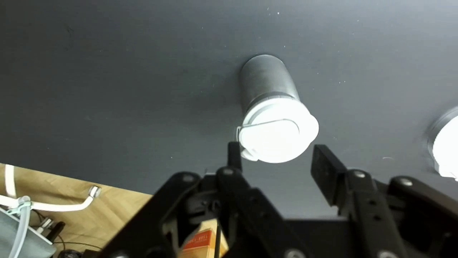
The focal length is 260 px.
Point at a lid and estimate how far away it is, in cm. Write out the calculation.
Position in the image: (279, 129)
Edge pixels: (242, 125), (317, 134)
Apparent size = sqrt((317 - 242)^2 + (134 - 125)^2) = 76 px
Real size ≈ 9.1 cm
Distance from the camera = focal length * real size / apparent size = 260 * 9.1 / 76 = 31.1 cm
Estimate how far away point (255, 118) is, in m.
0.307
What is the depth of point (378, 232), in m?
0.078
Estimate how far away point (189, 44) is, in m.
0.505
